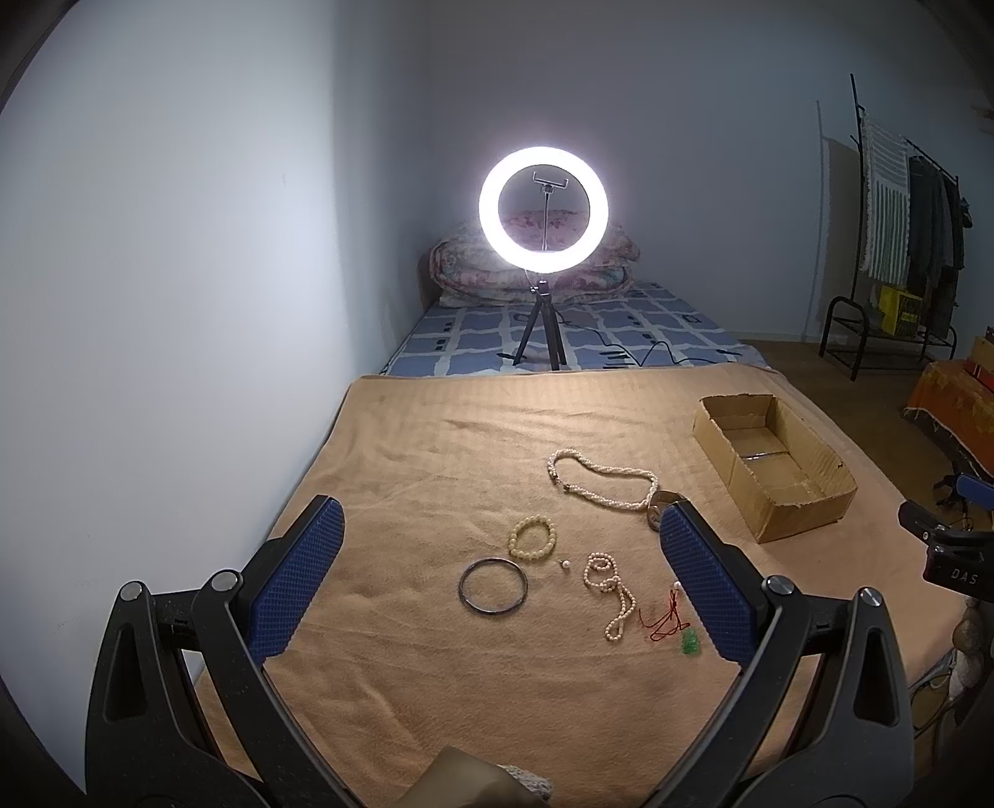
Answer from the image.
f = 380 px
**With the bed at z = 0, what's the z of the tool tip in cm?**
25.2 cm

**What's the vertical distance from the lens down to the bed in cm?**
34.3 cm

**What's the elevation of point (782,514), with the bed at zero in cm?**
5.5 cm

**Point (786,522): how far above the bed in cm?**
4.0 cm

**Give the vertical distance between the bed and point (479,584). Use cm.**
0.0 cm

